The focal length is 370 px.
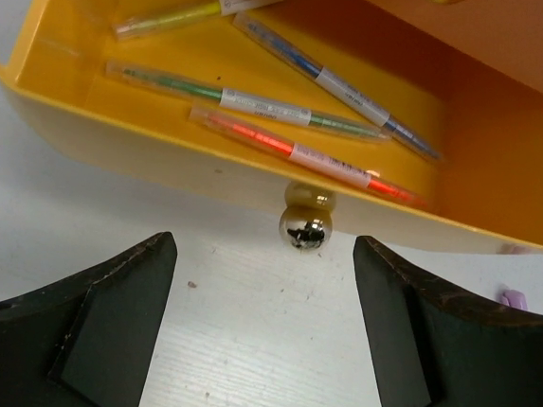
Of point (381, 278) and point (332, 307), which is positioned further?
point (332, 307)

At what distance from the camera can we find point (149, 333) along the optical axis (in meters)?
0.124

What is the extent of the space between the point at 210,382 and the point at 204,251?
0.096 meters

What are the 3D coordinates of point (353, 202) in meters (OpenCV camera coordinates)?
(0.030, -0.001, 0.134)

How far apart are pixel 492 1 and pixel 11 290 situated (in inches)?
11.49

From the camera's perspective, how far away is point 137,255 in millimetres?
118

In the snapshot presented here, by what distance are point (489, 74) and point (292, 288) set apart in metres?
0.201

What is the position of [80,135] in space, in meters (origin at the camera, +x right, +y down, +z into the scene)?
(-0.062, -0.022, 0.120)

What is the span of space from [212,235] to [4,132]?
154mm

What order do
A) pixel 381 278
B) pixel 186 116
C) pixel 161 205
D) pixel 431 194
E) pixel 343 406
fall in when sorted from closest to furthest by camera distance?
pixel 381 278, pixel 186 116, pixel 431 194, pixel 161 205, pixel 343 406

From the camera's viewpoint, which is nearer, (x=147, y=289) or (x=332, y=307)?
(x=147, y=289)

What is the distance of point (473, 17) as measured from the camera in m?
0.130

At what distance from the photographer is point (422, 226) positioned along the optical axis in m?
0.152

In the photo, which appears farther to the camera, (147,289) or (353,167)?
(353,167)

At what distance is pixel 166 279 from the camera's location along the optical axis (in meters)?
0.143

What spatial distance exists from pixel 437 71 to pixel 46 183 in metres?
0.270

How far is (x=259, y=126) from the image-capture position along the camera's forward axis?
19.3 centimetres

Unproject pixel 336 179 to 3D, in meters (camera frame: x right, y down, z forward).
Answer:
(0.036, -0.013, 0.206)

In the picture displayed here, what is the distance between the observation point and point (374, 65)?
0.739ft

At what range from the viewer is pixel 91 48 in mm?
155

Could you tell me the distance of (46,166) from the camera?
24.9cm

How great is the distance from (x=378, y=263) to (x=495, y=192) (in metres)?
0.121

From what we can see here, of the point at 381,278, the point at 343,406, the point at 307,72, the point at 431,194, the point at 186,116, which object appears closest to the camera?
the point at 381,278
